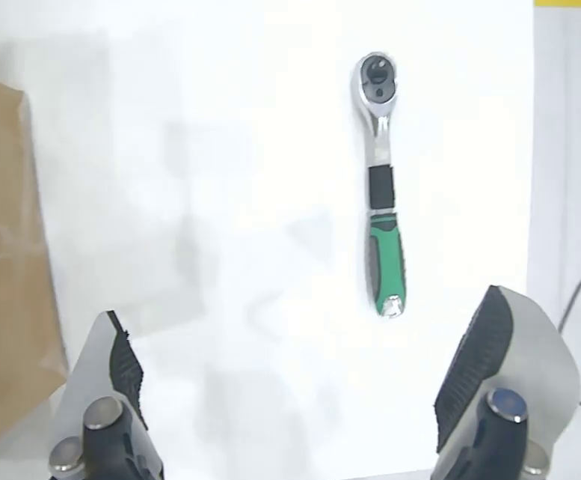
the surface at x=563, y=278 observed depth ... 97 cm.
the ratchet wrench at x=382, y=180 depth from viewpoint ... 28 cm.
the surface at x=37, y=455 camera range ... 32 cm.
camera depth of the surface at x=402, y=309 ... 29 cm.
